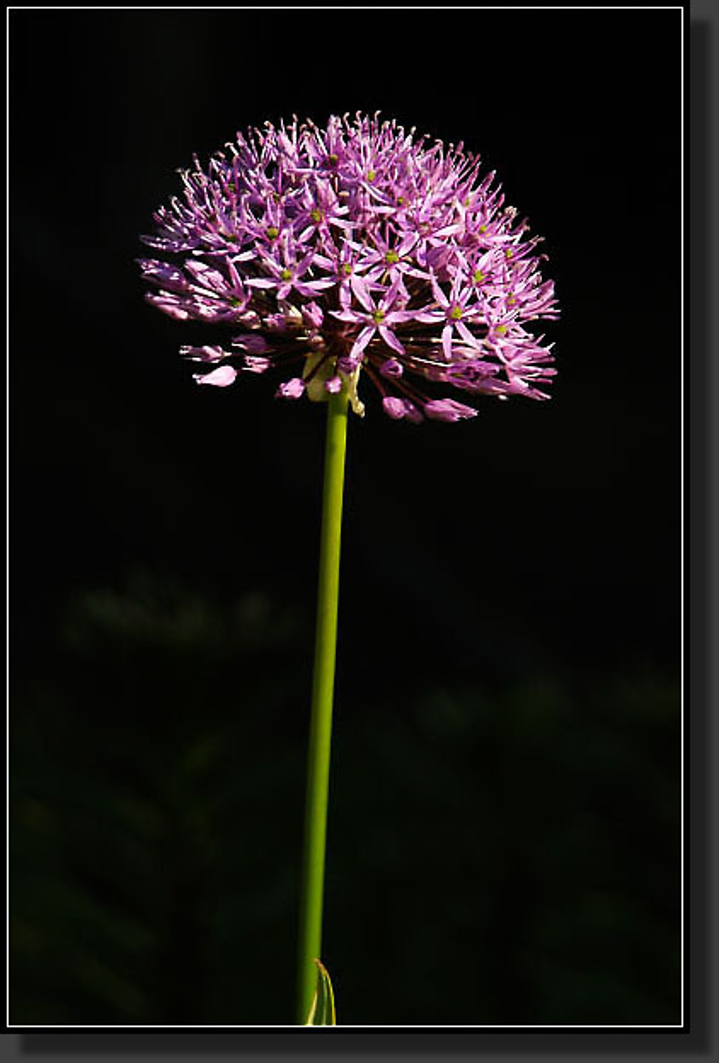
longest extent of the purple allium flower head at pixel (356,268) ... 4 inches
